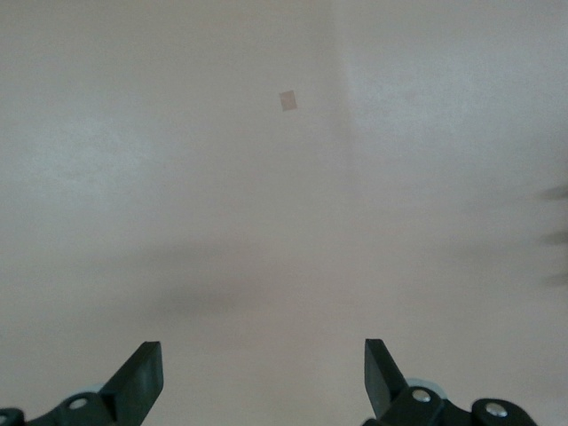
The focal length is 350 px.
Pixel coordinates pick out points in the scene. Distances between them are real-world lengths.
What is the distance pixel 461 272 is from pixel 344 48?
42.4 centimetres

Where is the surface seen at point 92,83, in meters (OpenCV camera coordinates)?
(-0.320, -0.220, 0.563)

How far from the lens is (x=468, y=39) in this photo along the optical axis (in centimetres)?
54.2

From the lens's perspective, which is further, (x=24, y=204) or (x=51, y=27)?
(x=24, y=204)

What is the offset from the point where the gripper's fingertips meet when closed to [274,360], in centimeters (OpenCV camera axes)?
(-1.2, 19.9, 45.9)

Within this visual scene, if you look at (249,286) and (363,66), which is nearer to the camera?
(363,66)

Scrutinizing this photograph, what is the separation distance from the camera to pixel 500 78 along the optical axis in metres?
0.549

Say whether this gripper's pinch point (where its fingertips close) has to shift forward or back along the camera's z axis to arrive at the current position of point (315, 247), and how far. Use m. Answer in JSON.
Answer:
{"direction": "forward", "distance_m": 0.429}

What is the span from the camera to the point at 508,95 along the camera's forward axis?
552mm

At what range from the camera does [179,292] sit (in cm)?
60.9

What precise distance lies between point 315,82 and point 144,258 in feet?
1.371

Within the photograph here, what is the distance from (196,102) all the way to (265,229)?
239 millimetres

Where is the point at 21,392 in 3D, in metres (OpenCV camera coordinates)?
(-0.498, 0.330, 0.642)

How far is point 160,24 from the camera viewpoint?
548mm

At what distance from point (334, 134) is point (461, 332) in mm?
415

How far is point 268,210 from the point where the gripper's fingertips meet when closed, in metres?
0.429

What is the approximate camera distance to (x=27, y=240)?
602 millimetres

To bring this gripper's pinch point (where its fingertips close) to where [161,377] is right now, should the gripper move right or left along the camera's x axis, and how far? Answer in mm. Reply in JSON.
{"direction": "left", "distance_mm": 47}

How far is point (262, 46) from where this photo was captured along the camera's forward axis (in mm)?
550

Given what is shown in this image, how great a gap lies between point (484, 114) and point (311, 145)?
28.7 centimetres

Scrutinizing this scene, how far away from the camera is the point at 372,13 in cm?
54.0

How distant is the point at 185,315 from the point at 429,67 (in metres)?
0.589

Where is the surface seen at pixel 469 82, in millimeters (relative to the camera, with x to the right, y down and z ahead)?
(294, -216, 551)

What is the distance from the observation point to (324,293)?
60.4cm
